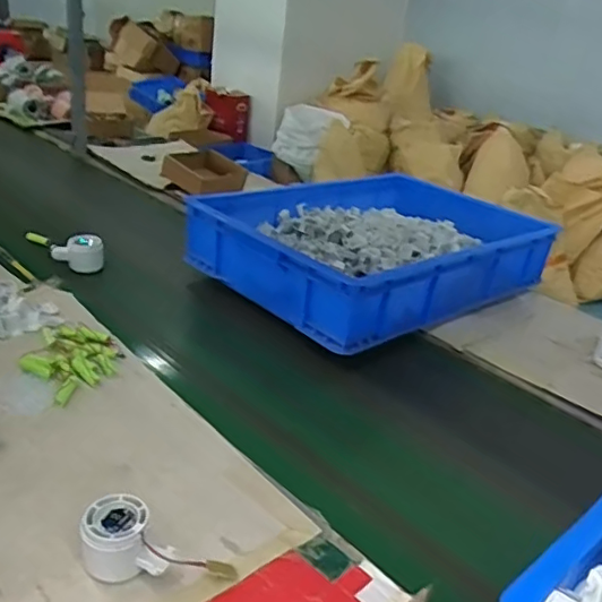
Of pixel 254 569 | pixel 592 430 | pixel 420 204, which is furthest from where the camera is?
pixel 420 204

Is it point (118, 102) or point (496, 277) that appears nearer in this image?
point (496, 277)

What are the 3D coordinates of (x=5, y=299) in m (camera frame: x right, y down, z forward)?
(-0.424, -0.002, 0.922)

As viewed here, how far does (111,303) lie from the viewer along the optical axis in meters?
1.19

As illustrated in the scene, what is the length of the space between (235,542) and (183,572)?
0.209 feet

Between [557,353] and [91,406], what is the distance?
0.69m

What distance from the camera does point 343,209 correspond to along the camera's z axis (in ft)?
4.28

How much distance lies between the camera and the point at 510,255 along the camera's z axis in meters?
1.15

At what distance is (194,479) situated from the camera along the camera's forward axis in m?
0.71

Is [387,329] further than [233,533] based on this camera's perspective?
Yes

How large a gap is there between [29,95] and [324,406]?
1.35 meters

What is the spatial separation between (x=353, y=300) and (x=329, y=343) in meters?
0.08

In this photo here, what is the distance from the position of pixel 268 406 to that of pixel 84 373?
46.7 cm

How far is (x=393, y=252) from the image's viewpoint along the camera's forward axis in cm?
108.9

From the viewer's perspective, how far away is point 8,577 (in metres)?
0.56

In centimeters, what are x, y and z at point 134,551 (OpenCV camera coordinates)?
(-14.1, 21.2, 54.5)

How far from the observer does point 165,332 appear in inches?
50.34

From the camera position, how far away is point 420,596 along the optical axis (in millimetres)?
545

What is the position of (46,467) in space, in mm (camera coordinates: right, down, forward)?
(-270, 177, 682)

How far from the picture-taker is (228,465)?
72.4 cm

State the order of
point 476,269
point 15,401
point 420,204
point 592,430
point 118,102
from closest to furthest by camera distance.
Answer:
1. point 15,401
2. point 592,430
3. point 476,269
4. point 420,204
5. point 118,102

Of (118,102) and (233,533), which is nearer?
(233,533)

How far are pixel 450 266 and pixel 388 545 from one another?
1.535 feet
